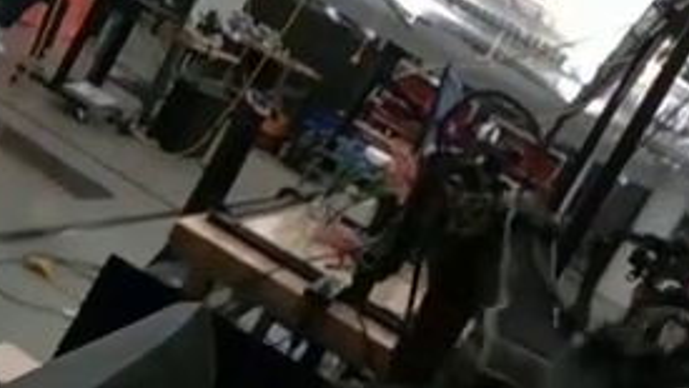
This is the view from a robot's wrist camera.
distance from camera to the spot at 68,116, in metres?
about 5.676 m

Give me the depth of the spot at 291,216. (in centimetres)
about 237.6 cm

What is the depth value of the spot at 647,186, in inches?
about 197.1 in

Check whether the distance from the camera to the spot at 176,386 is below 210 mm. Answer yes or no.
yes

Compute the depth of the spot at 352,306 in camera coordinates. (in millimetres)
about 1823 mm

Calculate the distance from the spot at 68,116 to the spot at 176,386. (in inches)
about 231.6 in

